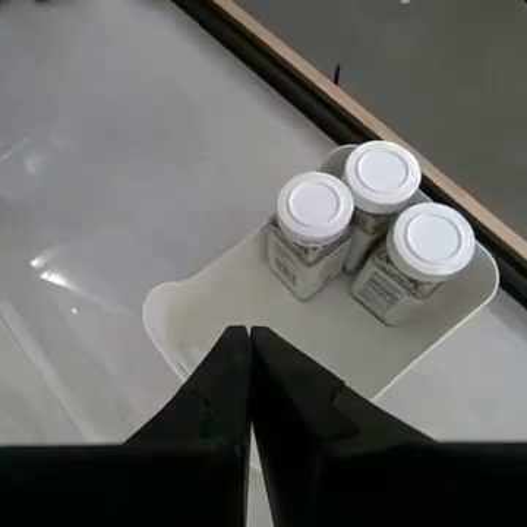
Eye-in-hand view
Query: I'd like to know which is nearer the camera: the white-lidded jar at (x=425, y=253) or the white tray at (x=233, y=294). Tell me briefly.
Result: The white-lidded jar is closest.
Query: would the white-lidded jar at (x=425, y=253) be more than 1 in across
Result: Yes
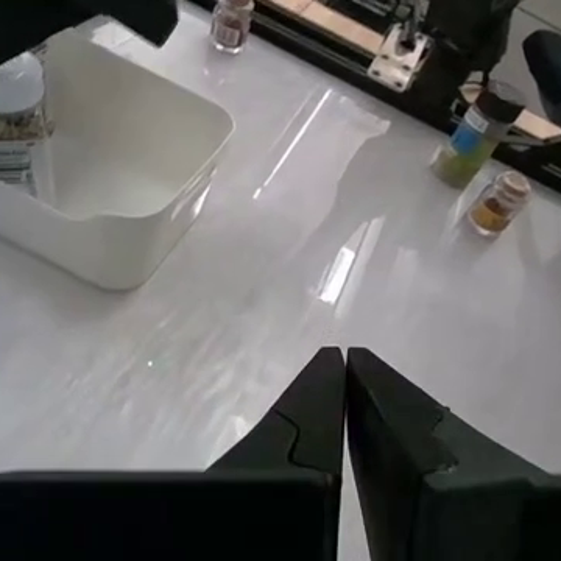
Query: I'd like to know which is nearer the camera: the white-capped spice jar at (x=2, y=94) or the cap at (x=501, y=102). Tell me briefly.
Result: The white-capped spice jar is closest.
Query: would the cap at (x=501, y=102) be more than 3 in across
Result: No
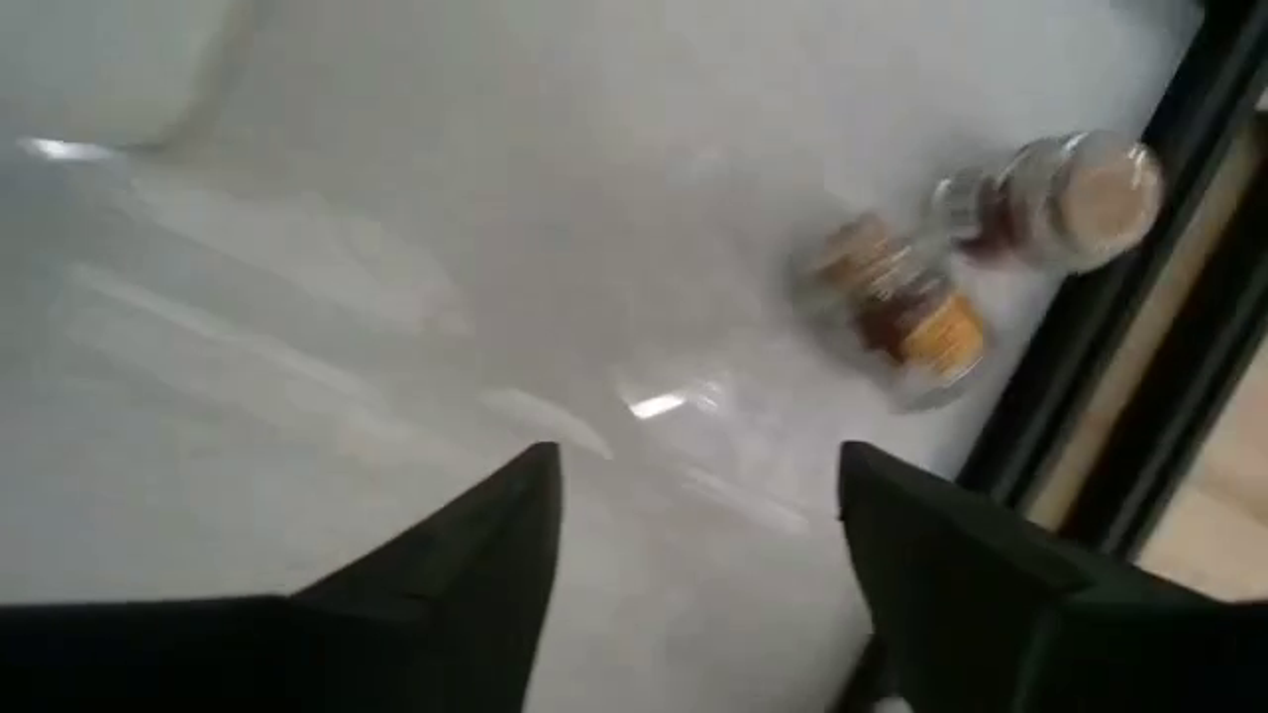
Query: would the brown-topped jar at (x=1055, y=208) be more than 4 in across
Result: No
